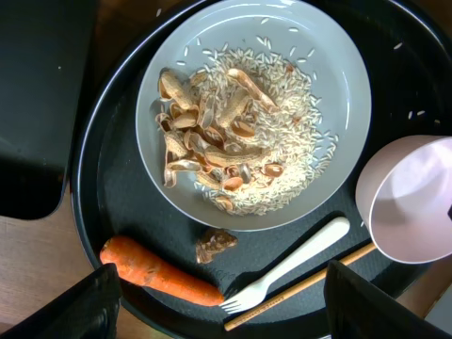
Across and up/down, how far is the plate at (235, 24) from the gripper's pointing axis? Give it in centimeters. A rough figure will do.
right 1, then up 7
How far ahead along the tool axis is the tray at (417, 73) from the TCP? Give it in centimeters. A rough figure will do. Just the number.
20
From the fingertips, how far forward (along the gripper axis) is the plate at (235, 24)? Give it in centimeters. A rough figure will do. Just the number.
17
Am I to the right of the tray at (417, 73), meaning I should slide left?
No
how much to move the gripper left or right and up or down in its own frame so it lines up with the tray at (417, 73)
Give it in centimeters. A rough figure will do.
right 17, then up 3
